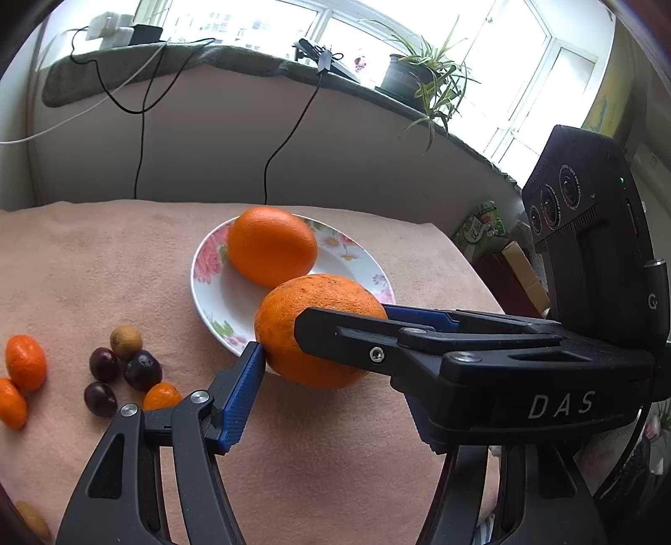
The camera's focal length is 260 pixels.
**Is it the case that the spot at column 198, row 351 lies farther from the camera than the spot at column 255, row 244?
A. No B. Yes**
A

**Give me the depth of the spot at column 251, row 489.
A. 18.1 centimetres B. 11.3 centimetres C. 46.5 centimetres D. 29.0 centimetres**
B

**Does the spot at column 230, row 360 appear deeper in the image than the spot at column 364, row 309?
A. No B. Yes**
B

**How far back from the lens is the spot at column 328, row 439?
A. 2.8 centimetres B. 8.7 centimetres C. 5.0 centimetres D. 15.4 centimetres**
D

**Estimate the real-world distance between the spot at column 364, row 309 and the spot at column 251, row 489.
A. 27.8 centimetres B. 13.1 centimetres C. 6.2 centimetres D. 2.9 centimetres**
B

